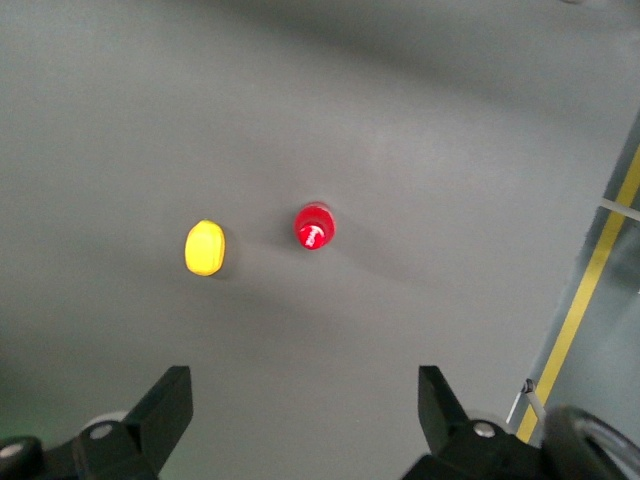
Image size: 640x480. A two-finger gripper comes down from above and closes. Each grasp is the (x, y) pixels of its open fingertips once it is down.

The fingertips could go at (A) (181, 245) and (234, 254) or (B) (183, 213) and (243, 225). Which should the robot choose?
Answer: A

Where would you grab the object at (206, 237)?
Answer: [[178, 242], [237, 255]]

